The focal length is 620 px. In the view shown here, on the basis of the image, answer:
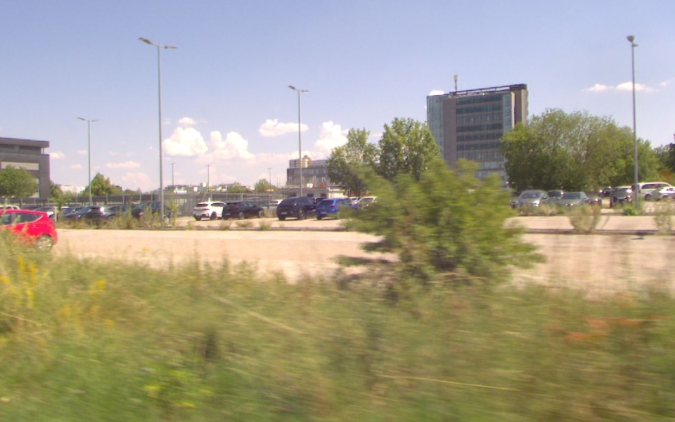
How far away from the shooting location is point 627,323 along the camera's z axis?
5.13 meters

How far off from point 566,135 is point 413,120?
1491 centimetres

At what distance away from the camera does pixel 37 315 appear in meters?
6.53

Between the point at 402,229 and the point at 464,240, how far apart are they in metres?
0.81

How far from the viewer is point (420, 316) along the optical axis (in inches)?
276

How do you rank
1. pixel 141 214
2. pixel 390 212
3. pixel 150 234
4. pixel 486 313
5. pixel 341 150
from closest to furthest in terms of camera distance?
pixel 486 313
pixel 390 212
pixel 150 234
pixel 141 214
pixel 341 150

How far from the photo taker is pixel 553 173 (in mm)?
55126

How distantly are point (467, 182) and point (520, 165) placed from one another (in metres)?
49.9

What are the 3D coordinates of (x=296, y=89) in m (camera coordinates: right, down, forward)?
(-3.29, -9.47, 50.12)

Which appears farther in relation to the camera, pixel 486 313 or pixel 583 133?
pixel 583 133

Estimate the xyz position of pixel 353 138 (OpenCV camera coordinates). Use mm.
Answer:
(1779, -7549, 66345)

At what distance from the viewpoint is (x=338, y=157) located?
6768 cm

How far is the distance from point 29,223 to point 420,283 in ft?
56.9

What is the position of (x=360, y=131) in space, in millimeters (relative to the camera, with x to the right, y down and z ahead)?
(2550, -8194, 66407)

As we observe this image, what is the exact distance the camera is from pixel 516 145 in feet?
183

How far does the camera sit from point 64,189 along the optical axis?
39684 mm

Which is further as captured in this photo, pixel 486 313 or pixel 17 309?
pixel 17 309

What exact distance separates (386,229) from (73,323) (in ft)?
13.1

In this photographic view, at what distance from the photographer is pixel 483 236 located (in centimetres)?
762

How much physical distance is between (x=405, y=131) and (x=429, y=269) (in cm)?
5617

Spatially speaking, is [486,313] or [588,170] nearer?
[486,313]

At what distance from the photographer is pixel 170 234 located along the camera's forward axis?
2920 centimetres

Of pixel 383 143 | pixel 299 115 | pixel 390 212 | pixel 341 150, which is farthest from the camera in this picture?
pixel 341 150
